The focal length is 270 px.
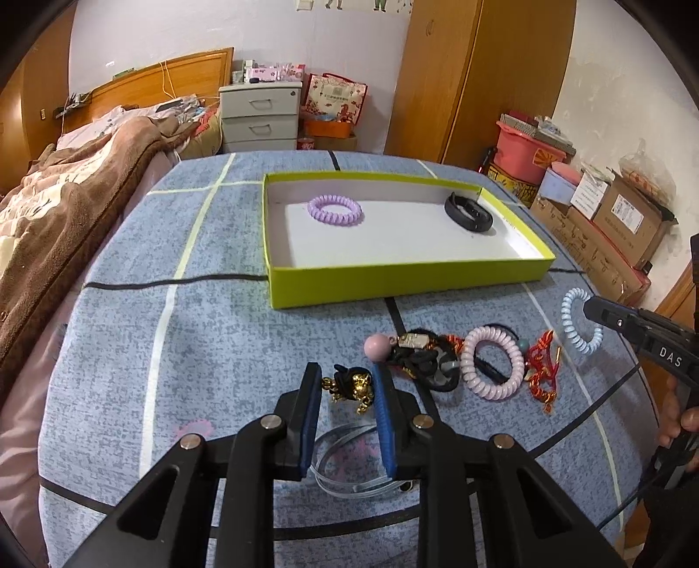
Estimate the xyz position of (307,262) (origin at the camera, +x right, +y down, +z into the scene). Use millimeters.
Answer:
(-29, -29, 201)

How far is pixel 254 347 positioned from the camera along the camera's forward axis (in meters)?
0.150

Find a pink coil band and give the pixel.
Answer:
(494, 369)

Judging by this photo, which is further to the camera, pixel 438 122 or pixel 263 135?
pixel 263 135

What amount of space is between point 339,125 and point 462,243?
1.466 metres

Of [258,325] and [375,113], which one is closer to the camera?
[258,325]

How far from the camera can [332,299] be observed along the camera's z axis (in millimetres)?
173

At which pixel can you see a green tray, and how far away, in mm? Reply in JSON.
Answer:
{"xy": [406, 280], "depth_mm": 177}

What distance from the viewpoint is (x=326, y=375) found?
0.477 feet

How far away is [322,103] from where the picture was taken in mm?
1256

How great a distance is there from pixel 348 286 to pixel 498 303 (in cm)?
13.5

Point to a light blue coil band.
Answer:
(579,321)

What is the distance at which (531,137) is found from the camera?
701mm

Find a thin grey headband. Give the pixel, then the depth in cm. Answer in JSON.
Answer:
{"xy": [350, 455], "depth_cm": 11.7}

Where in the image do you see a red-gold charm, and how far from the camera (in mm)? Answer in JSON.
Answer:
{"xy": [542, 372], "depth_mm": 154}

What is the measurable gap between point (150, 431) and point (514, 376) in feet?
0.723

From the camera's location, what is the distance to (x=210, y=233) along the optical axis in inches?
8.44

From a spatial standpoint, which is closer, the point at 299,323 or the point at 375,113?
the point at 299,323

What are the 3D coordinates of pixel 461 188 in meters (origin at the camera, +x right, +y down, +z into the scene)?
(0.149, -0.145, 0.302)

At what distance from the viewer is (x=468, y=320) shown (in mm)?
186

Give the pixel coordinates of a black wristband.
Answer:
(468, 212)

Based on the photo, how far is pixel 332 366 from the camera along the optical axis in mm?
150

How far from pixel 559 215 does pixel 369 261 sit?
0.728 m
